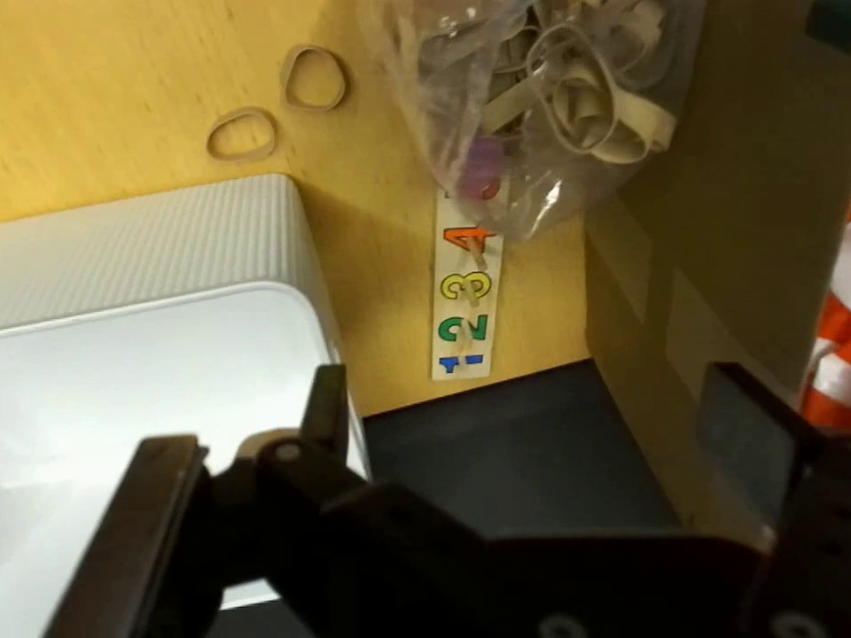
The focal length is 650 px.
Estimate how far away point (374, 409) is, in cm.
61.3
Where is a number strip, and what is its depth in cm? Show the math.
Pixel: (464, 300)
Endpoints: (434, 287), (499, 289)
Apparent size = √((499 − 434)² + (289 − 287)²) = 65 px
Real size ≈ 5.4 cm
Depth = focal length × real size / apparent size = 650 × 5.4 / 65 = 54.0 cm
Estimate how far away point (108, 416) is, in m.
0.585
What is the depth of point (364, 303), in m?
0.539
